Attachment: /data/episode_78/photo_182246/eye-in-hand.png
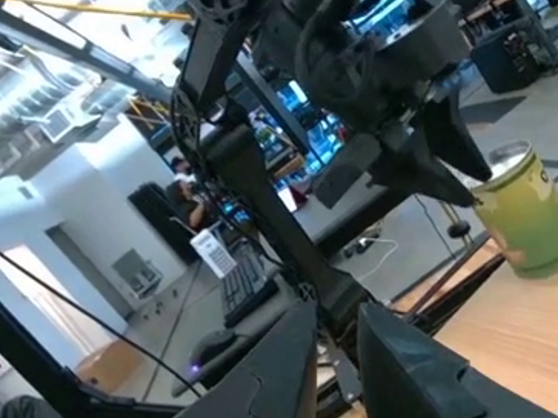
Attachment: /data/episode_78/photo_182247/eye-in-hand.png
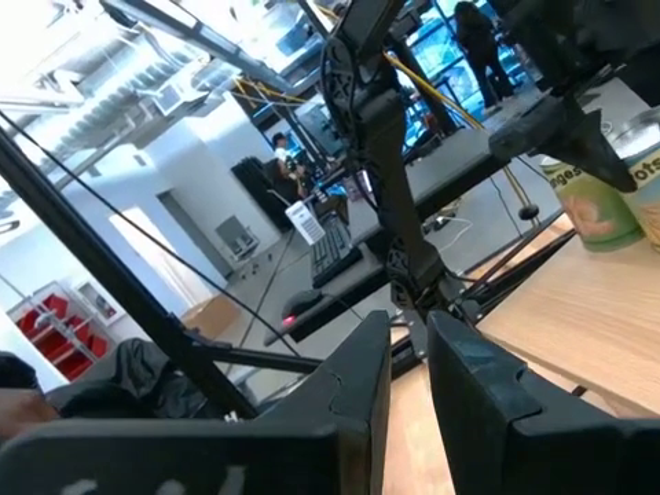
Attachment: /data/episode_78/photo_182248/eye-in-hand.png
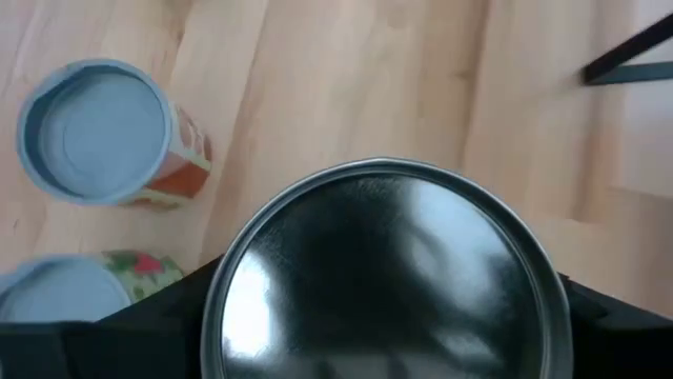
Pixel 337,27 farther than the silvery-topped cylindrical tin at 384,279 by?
0.14 m
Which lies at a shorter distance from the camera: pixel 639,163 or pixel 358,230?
pixel 358,230
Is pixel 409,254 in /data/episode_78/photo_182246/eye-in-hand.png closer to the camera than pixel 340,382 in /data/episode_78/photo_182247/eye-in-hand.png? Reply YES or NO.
NO
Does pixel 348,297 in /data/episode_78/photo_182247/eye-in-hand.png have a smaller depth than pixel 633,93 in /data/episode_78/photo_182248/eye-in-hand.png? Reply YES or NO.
NO
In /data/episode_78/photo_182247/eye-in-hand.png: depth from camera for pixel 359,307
1.07 m
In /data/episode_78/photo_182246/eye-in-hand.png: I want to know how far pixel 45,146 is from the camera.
4.93 m
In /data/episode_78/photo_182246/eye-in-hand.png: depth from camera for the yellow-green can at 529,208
0.40 m
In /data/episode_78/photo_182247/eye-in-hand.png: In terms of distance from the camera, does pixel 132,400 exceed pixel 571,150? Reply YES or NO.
YES
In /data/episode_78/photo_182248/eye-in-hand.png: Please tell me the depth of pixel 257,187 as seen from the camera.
0.20 m
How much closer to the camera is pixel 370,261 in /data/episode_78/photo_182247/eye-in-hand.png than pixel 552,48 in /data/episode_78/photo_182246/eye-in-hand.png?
3.27 m
